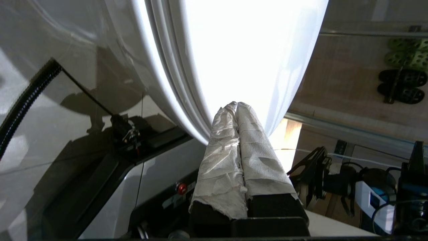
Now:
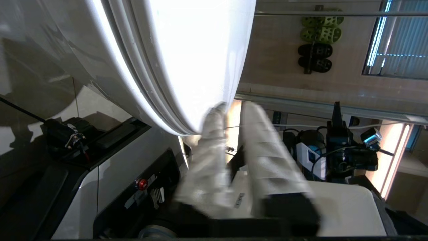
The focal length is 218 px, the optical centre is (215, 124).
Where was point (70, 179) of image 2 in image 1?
[119, 169]
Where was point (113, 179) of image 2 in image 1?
[155, 177]
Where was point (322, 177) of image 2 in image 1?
[387, 230]
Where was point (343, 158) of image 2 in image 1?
[420, 213]
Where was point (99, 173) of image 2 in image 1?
[143, 169]
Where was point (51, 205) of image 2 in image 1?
[101, 188]
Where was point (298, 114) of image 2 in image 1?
[369, 148]
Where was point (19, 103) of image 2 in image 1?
[99, 98]
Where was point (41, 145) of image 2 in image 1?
[108, 135]
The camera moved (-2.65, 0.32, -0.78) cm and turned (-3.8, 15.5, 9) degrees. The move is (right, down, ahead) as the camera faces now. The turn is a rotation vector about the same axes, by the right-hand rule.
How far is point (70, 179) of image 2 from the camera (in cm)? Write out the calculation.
Match in image 1: (119, 169)
Lens distortion: small
With the camera's turn undone = (119, 169) rotated by (3.8, -15.5, -9) degrees = (49, 182)
Shift in x = 49 − 70 = -21 px
Pixels from centre = 49 − 215 = -166 px
Depth = (focal length × move right − pixels from centre × move ahead) ÷ shift = (218 × (-2.65) − (-166) × (-0.78)) ÷ (-21) = (-577.7 − 129.48) ÷ (-21) = -707.18 ÷ (-21) = 33.7 cm
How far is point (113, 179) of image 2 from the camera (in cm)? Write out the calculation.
Match in image 1: (155, 177)
Lens distortion: small
With the camera's turn undone = (155, 177) rotated by (3.8, -15.5, -9) degrees = (96, 182)
Shift in x = 96 − 113 = -17 px
Pixels from centre = 96 − 215 = -119 px
Depth = (focal length × move right − pixels from centre × move ahead) ÷ shift = (218 × (-2.65) − (-119) × (-0.78)) ÷ (-17) = (-577.7 − 92.82) ÷ (-17) = -670.52 ÷ (-17) = 39.4 cm
